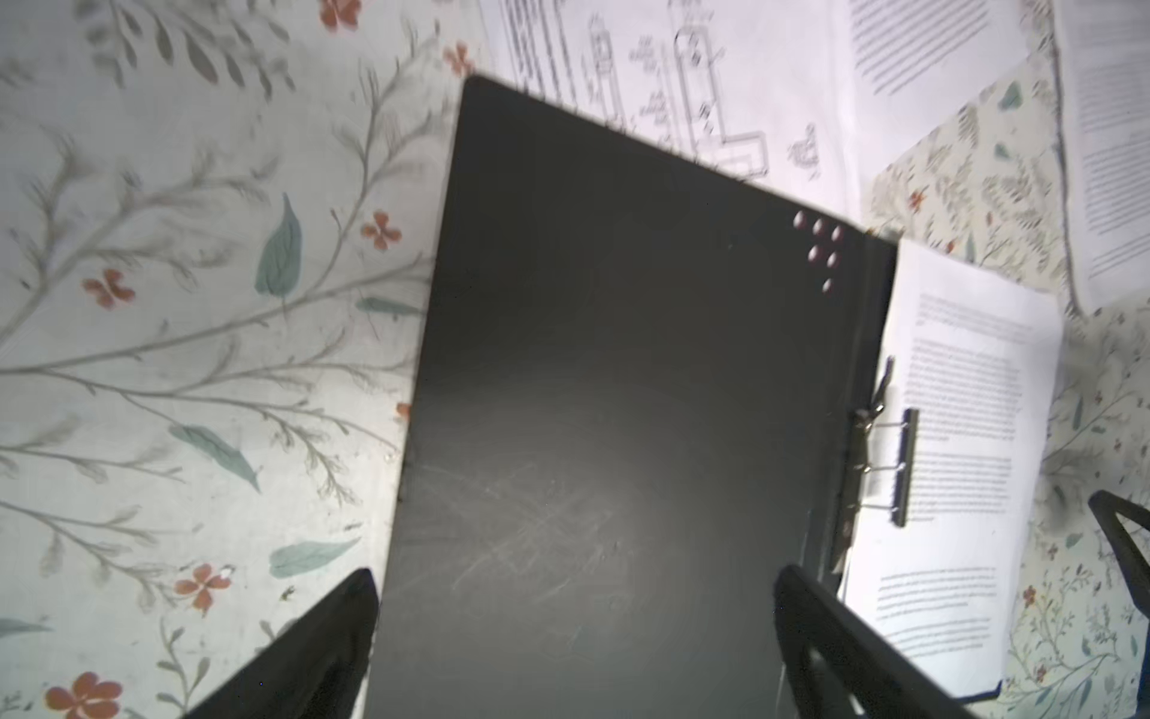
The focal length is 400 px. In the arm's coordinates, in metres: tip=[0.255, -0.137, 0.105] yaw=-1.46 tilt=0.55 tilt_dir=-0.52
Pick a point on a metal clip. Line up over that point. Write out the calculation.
Metal clip: pixel (906, 469)
Going straight down, the gripper lands at: (499, 474)
Error right in the image ≈ 0.268 m
Error up in the image ≈ -0.022 m
Image right, in the arm's axes = (cos(yaw), sin(yaw)) = (cos(-1.46), sin(-1.46)) = (0.111, -0.994)
Image up, in the arm's axes = (-sin(yaw), cos(yaw)) = (0.994, 0.111)
Move = error right × image right + error up × image up = 0.268 × (0.111, -0.994) + (-0.022) × (0.994, 0.111) = (0.008, -0.269) m
Goal = tip + move = (0.255, -0.137) + (0.008, -0.269) = (0.263, -0.406) m
Length of the move = √(0.008² + (-0.269)²) = 0.269 m
Already lined up (within 0.02 m)? 0.269 ≥ 0.02, so no
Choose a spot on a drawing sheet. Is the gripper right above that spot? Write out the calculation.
Drawing sheet: pixel (686, 82)
Going straight down, the gripper lands at: (499, 474)
Error right in the image ≈ 0.094 m
Error up in the image ≈ 0.180 m
Image right, in the arm's axes = (cos(yaw), sin(yaw)) = (cos(-1.46), sin(-1.46)) = (0.111, -0.994)
Image up, in the arm's axes = (-sin(yaw), cos(yaw)) = (0.994, 0.111)
Move = error right × image right + error up × image up = 0.094 × (0.111, -0.994) + 0.180 × (0.994, 0.111) = (0.189, -0.073) m
Goal = tip + move = (0.255, -0.137) + (0.189, -0.073) = (0.444, -0.210) m
Length of the move = √(0.189² + (-0.073)²) = 0.203 m
Lined up (within 0.02 m)? 0.203 ≥ 0.02, so no
